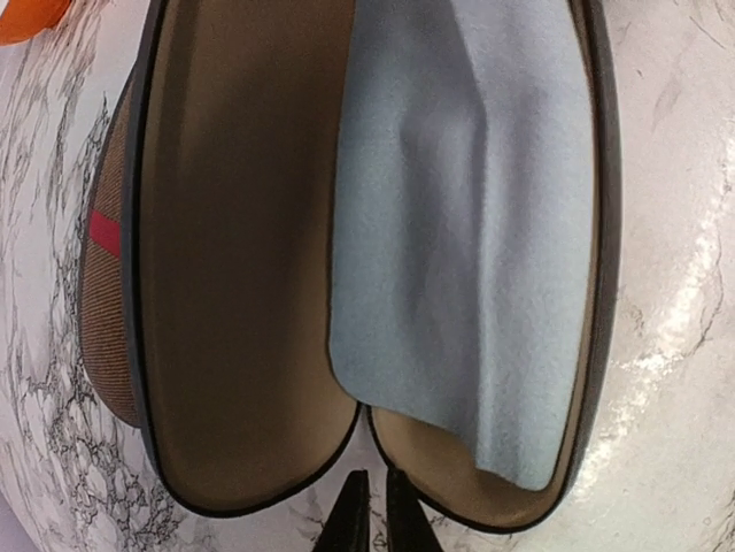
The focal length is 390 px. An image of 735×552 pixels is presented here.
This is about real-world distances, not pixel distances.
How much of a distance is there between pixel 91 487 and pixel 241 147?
25.2 centimetres

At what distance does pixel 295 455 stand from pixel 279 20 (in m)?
0.11

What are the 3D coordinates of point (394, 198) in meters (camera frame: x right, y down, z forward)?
(0.004, -0.019, 0.083)

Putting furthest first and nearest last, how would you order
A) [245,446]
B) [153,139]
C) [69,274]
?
[69,274]
[245,446]
[153,139]

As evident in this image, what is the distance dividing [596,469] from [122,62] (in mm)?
268

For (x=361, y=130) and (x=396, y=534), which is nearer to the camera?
(x=396, y=534)

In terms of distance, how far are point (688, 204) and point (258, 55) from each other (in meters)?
0.12

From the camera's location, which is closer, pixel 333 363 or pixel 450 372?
pixel 450 372

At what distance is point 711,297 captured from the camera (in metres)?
0.08

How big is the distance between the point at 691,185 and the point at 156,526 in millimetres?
274

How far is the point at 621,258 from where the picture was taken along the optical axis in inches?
3.50

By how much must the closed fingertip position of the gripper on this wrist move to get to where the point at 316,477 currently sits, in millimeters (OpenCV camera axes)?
(-18, 2, 8)

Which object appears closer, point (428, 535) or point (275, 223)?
point (428, 535)

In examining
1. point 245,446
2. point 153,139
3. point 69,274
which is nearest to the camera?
point 153,139

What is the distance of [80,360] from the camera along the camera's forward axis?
172 millimetres

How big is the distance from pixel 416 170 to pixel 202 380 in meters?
0.06

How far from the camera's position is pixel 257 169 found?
78mm

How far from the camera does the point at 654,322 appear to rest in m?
0.09

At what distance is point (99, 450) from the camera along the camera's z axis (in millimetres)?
174

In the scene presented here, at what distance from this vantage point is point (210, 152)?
0.230 ft

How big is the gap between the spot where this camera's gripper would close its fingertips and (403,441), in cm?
1.4

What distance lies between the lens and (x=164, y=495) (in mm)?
155

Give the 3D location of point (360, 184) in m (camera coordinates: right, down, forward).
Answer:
(-0.003, -0.023, 0.089)

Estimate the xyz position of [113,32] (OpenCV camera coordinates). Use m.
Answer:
(-0.151, -0.145, 0.156)

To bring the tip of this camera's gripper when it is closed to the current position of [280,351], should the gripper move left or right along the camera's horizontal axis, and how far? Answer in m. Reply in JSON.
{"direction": "left", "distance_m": 0.023}

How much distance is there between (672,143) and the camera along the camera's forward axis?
3.20 inches

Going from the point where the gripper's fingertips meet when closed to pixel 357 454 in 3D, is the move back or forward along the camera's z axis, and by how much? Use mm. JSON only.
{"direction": "forward", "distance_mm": 25}
